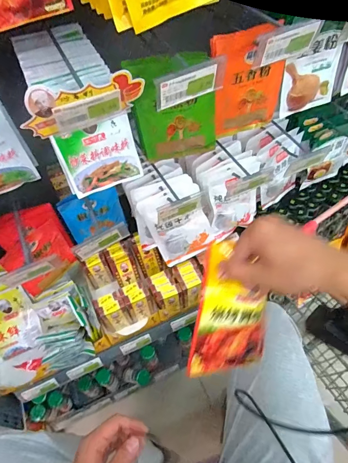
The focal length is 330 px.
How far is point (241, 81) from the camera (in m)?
0.53
